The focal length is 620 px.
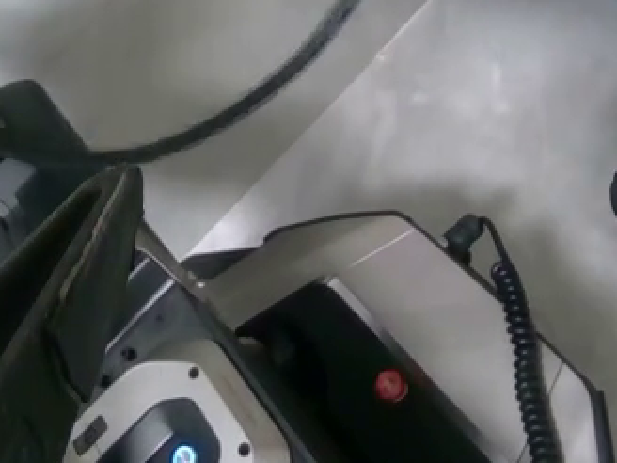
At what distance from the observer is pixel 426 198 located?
86.1 centimetres

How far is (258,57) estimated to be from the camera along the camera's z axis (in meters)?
0.849

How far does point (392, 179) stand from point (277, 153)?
0.681 ft

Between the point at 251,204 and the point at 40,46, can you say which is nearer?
the point at 40,46

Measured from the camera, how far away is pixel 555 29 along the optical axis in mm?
847

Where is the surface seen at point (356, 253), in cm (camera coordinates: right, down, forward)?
(4.7, 2.0, 59.2)

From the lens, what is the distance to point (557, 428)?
0.479 metres

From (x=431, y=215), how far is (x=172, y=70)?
1.298 feet

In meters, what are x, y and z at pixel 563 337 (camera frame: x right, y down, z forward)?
(0.299, 0.124, 0.714)

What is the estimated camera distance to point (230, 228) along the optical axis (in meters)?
1.013

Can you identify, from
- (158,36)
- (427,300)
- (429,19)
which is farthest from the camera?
(429,19)

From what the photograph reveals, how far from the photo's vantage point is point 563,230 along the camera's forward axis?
75.5cm

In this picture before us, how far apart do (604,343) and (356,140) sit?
1.495ft

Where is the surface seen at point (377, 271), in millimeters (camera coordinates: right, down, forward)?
(65, 37, 575)

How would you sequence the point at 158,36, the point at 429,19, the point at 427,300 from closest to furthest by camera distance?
the point at 427,300, the point at 158,36, the point at 429,19

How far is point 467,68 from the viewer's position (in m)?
0.895

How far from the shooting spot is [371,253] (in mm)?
585

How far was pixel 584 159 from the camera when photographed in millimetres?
772

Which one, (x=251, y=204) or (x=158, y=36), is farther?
(x=251, y=204)

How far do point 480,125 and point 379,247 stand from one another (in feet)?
1.196

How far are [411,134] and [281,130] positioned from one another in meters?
0.205

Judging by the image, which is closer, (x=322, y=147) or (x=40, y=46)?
(x=40, y=46)

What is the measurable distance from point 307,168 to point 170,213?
8.78 inches
